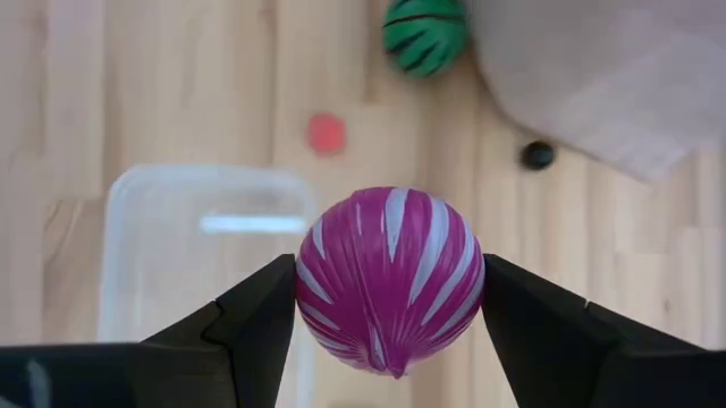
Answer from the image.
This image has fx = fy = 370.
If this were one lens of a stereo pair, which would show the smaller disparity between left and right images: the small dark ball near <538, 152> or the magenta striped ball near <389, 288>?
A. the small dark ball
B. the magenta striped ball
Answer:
A
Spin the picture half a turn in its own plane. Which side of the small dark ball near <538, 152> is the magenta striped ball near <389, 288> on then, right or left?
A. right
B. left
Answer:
A
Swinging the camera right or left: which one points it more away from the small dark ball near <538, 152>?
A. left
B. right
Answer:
A
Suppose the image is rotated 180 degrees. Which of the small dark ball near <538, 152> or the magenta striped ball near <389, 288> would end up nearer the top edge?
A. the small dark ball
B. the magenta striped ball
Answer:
B
